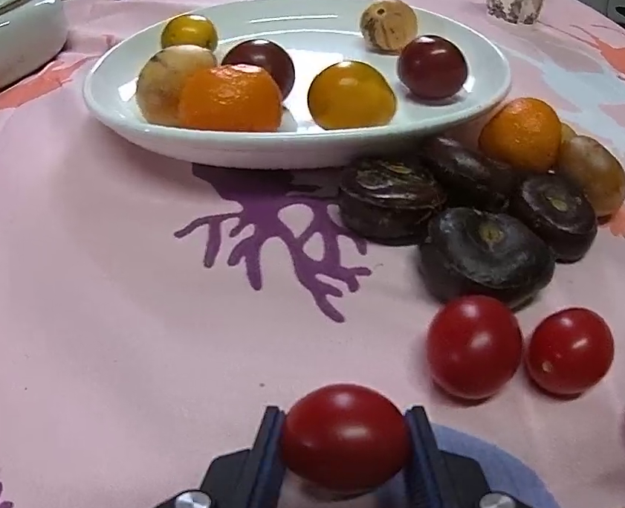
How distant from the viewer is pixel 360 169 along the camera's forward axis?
0.172m

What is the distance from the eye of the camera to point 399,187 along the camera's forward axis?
16.6 cm

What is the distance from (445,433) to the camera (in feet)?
0.402

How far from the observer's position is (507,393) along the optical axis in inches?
5.17

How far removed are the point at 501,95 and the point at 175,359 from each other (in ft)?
0.614

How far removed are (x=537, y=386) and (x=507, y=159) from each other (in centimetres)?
10.6

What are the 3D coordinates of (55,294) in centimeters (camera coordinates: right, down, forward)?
(-10.4, 1.4, 16.2)

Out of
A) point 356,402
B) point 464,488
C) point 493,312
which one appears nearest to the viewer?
point 464,488

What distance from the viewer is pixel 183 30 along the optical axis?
0.277m

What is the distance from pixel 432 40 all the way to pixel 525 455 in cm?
21.8

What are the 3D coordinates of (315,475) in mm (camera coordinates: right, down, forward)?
(0, 52, 99)

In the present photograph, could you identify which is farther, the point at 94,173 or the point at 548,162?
the point at 94,173

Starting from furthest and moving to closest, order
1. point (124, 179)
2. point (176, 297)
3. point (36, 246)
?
point (124, 179) > point (36, 246) > point (176, 297)

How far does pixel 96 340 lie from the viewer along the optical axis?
0.148 metres

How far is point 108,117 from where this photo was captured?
18.9 centimetres

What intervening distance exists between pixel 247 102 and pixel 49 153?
13.9 cm

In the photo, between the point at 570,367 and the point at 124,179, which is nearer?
the point at 570,367

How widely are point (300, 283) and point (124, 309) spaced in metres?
0.066

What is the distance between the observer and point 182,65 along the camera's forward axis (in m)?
0.198

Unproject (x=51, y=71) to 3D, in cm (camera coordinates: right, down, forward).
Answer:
(-23.2, -16.7, 33.6)

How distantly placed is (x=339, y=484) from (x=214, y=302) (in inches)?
3.26

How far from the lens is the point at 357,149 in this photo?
0.179 meters

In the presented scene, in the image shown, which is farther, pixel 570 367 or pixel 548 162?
pixel 548 162
